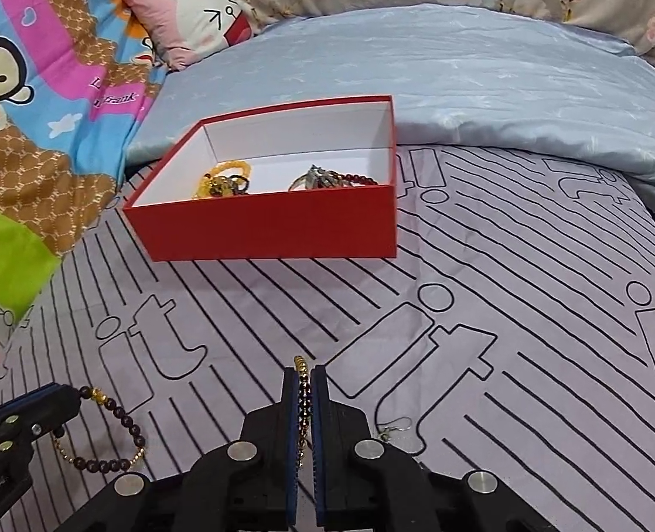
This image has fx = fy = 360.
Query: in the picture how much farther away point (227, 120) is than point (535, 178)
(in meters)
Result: It's 0.077 meters deeper.
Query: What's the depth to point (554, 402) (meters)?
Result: Somewhere near 0.174 meters.
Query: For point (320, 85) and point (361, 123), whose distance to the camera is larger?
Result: It would be point (320, 85).
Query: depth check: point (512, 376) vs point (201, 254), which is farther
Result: The farther one is point (201, 254).
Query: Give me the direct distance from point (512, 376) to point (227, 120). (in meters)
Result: Roughly 0.391 meters in a straight line.
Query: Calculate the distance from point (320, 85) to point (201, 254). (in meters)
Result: My estimate is 0.334 meters.
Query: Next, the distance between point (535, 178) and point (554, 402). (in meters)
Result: 0.237 meters or so.
